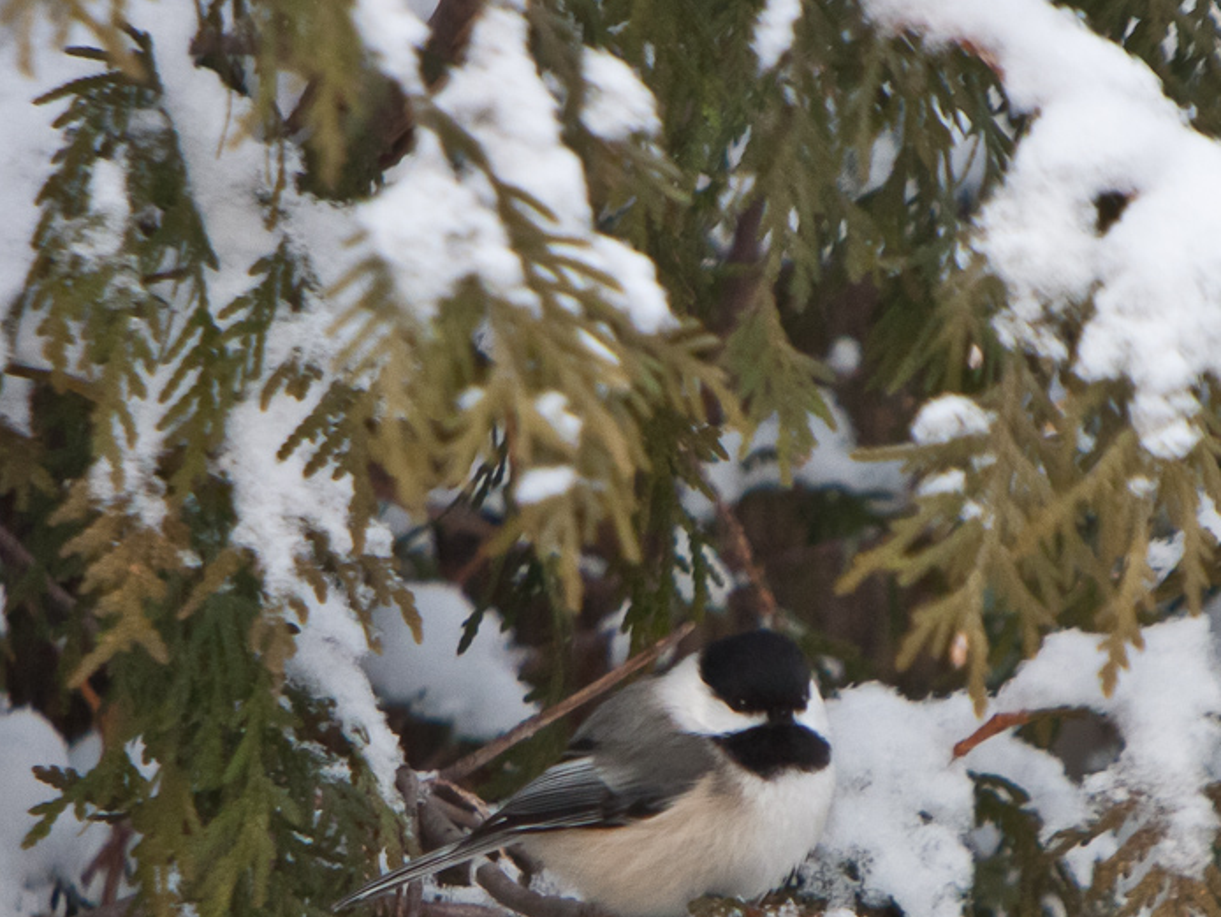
Operator: Where along the depth axis is the black capped chickadee, counting from the camera, in m?
Robot: 0.427 meters.
Operator: how much farther is the spot at column 871, row 791 compared to the spot at column 1033, row 261
[m]
Robot: Roughly 0.086 meters.
Operator: From this vantage point, how far off is the spot at column 1155, row 785, in m?
Robot: The spot at column 1155, row 785 sits about 0.376 meters away.
Operator: What distance separates the spot at column 280, row 213 from the camera, in m?
Robot: Close to 0.353 meters.
Operator: How far apart, point to point, are the spot at column 1155, row 785 and the black capped chickadee at column 672, row 789, in m?
Robot: Estimated: 0.104 meters.
Operator: Roughly how far is the spot at column 1033, row 261 from the spot at column 280, row 213 in the actual scene, in m?
Robot: That's roughly 0.134 meters.
